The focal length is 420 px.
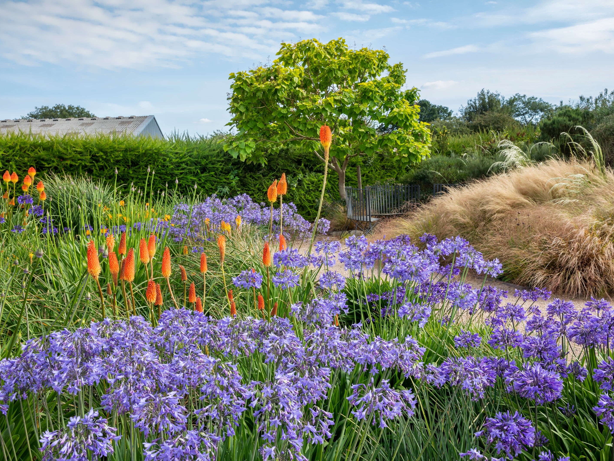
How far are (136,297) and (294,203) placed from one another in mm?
8147

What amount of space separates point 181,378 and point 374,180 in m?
12.5

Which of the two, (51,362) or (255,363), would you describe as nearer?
(51,362)

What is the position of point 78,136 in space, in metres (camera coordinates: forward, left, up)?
(10.50, 5.63, 2.33)

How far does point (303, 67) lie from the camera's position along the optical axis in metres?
10.5

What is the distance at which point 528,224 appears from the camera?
253 inches

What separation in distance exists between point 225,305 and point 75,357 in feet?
5.87

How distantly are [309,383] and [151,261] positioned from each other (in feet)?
4.90

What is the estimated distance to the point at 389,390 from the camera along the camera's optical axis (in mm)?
1148

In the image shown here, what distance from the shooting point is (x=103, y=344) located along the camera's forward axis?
4.07ft

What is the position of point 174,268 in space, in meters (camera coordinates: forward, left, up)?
(3.86, 1.20, -0.35)

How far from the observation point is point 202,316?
1.55 m

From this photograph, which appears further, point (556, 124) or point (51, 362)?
point (556, 124)

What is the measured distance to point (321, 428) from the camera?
3.80ft

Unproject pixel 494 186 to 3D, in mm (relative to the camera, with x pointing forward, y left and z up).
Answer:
(7789, -3475, 809)

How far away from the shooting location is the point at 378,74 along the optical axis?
1114 centimetres

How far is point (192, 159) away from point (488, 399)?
9405mm

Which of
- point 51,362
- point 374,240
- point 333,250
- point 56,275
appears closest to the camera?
point 51,362

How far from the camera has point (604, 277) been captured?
17.8 ft

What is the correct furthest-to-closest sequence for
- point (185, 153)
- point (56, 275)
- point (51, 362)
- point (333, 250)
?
point (185, 153) → point (56, 275) → point (333, 250) → point (51, 362)

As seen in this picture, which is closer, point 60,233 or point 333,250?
point 333,250

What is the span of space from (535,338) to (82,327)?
1.83 metres

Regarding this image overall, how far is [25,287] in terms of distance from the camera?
122 inches
